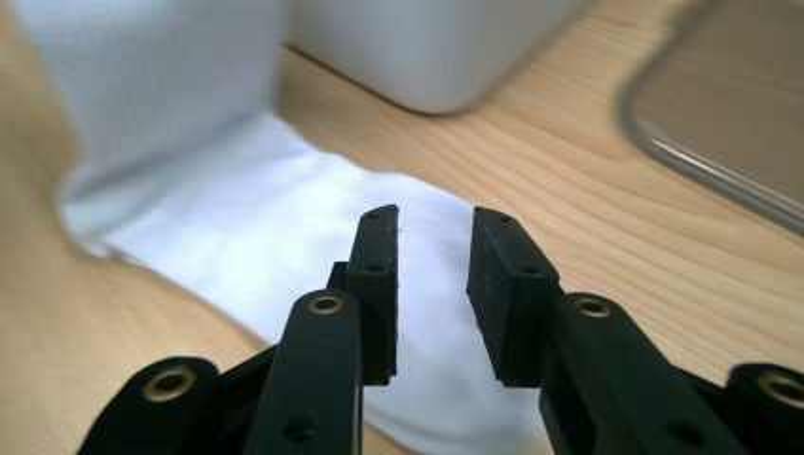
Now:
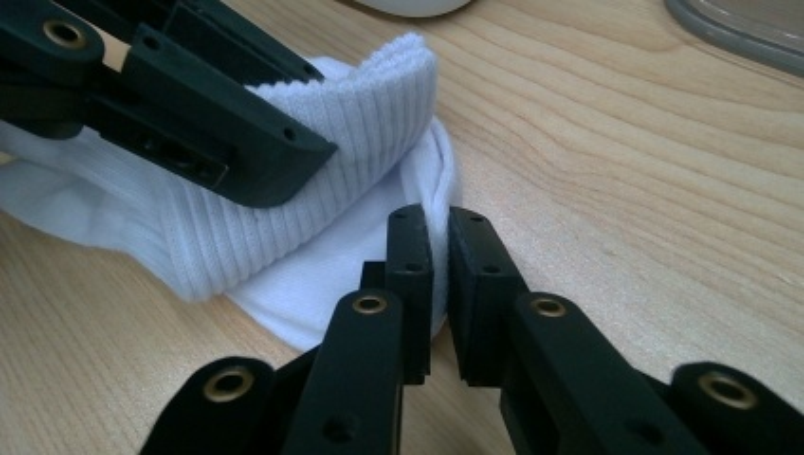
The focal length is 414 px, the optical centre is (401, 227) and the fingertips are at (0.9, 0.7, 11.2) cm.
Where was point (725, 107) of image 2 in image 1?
[659, 208]
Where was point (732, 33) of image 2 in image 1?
[661, 150]
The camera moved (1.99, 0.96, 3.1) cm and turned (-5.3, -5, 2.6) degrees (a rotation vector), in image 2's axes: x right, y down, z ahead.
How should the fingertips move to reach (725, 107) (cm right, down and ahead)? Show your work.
In image 1: (659, 208)
Lens distortion: small
With the camera's turn undone = (659, 208) rotated by (5.3, 5, -2.6) degrees = (713, 153)
Parallax in y = 153 − 107 = 46 px
Pixels from centre = 153 − 227 = -74 px
Depth = (focal length × move down − pixels from centre × move ahead) ÷ parallax = (414 × 0.96 − (-74) × 3.1) ÷ 46 = (397.44 − (-229.4)) ÷ 46 = 626.84 ÷ 46 = 13.6 cm
Right of the camera ≈ 10.8 cm
Down from the camera ≈ -4.0 cm
From the fingertips = (right, down, depth) − fingertips = (10.8, -4.0, 13.6) − (0.9, 0.7, 11.2) = (9.9, -4.7, 2.4) cm
Between the fingers? no
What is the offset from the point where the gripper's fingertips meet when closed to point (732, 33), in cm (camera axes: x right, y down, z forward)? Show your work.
In image 1: (661, 150)
Lens distortion: small
With the camera's turn undone = (661, 150) rotated by (5.3, 5, -2.6) degrees = (717, 90)
Parallax in y = 90 − 33 = 57 px
Pixels from centre = 90 − 227 = -137 px
Depth = (focal length × move down − pixels from centre × move ahead) ÷ parallax = (414 × 0.96 − (-137) × 3.1) ÷ 57 = (397.44 − (-424.7)) ÷ 57 = 822.14 ÷ 57 = 14.4 cm
Right of the camera ≈ 11.7 cm
Down from the camera ≈ -6.8 cm
From the fingertips = (right, down, depth) − fingertips = (11.7, -6.8, 14.4) − (0.9, 0.7, 11.2) = (10.8, -7.5, 3.2) cm
Between the fingers? no
